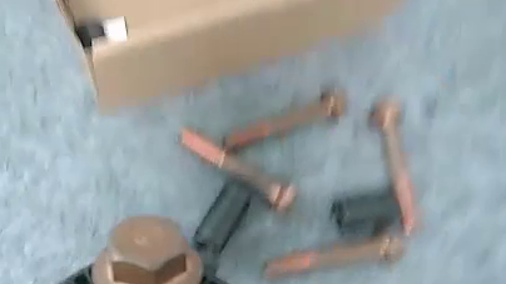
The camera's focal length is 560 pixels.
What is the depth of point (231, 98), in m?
0.340
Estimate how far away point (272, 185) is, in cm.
31.1
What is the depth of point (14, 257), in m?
0.304
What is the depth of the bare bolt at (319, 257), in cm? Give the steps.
Actual size ≈ 7.4 cm
Opposite edges: (266, 265), (402, 246)
Apparent size = √((402 − 266)² + (265 − 246)²) = 137 px
Depth = focal length × actual size ÷ apparent size = 560 × 7.4 ÷ 137 = 30.2 cm
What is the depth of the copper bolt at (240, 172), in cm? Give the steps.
Actual size ≈ 7.1 cm
Opposite edges: (182, 141), (292, 201)
Apparent size = √((292 − 182)² + (201 − 141)²) = 125 px
Depth = focal length × actual size ÷ apparent size = 560 × 7.1 ÷ 125 = 31.8 cm
